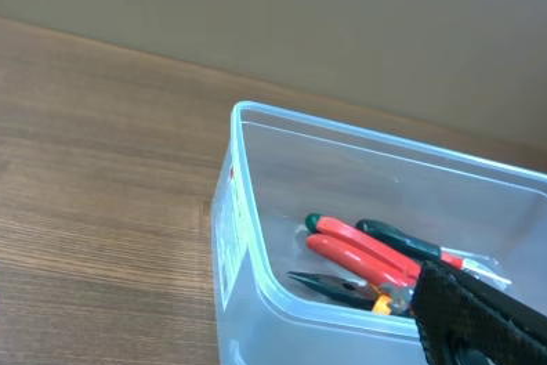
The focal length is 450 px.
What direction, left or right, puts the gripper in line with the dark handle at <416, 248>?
That's right.
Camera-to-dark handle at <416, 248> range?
Maybe 14.5 inches.
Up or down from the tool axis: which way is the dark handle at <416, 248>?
You'd move down.
